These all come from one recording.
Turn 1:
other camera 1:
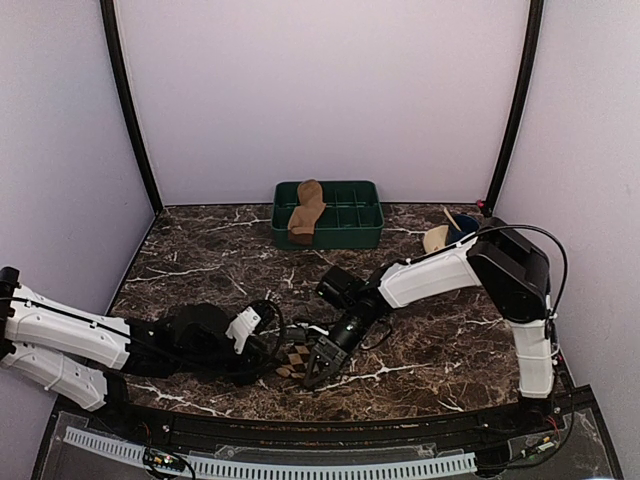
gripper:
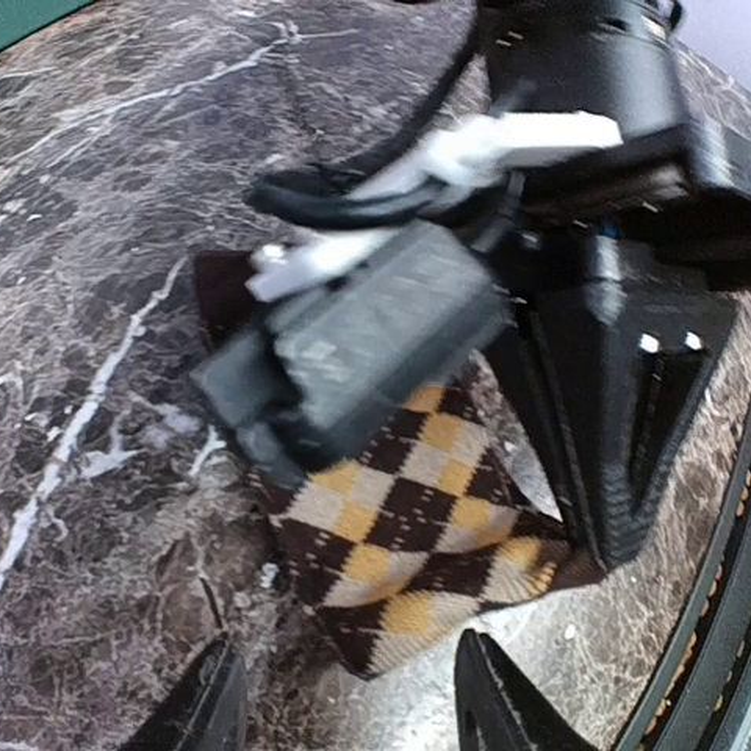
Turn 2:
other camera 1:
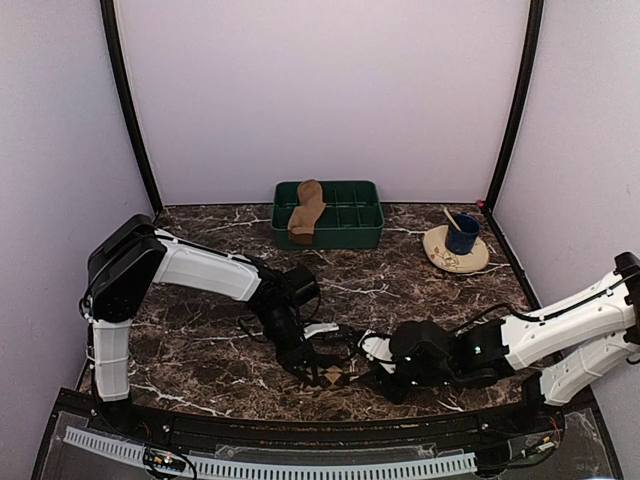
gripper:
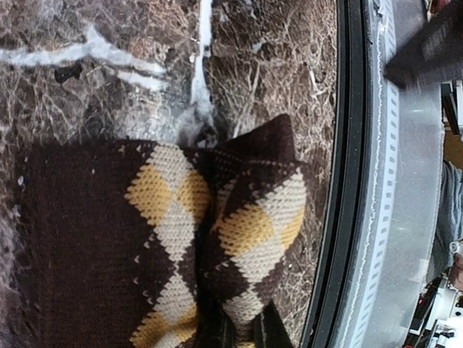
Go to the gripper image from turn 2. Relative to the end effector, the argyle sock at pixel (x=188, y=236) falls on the left.
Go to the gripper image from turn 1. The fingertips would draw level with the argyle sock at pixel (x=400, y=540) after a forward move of 62 millimeters.
